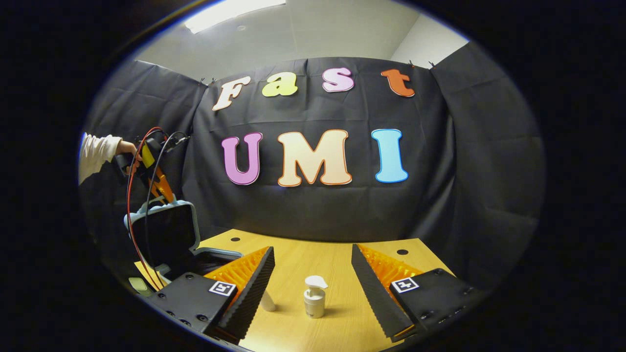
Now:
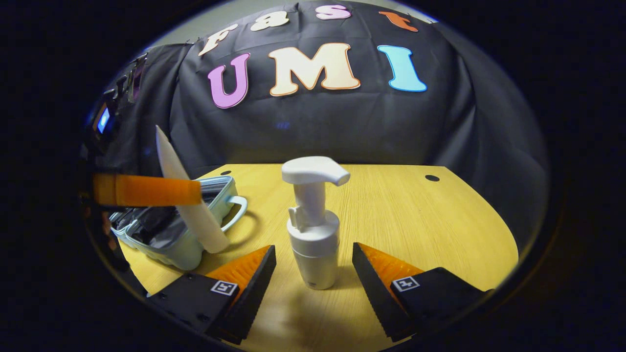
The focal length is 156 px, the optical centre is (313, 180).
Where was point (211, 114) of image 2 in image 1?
[223, 184]
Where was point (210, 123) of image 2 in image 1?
[221, 191]
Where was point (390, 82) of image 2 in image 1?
[377, 175]
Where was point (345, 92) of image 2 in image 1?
[339, 187]
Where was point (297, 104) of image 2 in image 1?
[299, 195]
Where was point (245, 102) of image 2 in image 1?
[255, 184]
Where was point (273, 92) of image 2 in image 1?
[280, 182]
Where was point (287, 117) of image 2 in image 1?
[291, 203]
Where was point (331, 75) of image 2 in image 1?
[329, 170]
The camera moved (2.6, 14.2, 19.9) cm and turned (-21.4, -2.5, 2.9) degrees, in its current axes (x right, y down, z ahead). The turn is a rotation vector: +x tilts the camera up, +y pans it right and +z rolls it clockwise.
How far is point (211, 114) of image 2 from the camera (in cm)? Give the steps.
In image 1: (223, 184)
Lens distortion: too large to triangulate
Depth ≈ 65.4 cm
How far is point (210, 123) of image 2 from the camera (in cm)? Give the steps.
In image 1: (221, 191)
Lens distortion: too large to triangulate
Depth ≈ 68.2 cm
